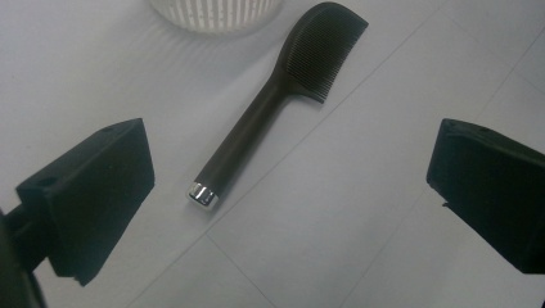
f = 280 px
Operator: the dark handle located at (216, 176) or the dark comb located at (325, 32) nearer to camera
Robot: the dark handle
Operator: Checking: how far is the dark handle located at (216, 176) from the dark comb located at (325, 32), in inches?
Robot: 6.1 inches
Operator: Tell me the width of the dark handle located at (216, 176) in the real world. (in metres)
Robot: 0.018 metres
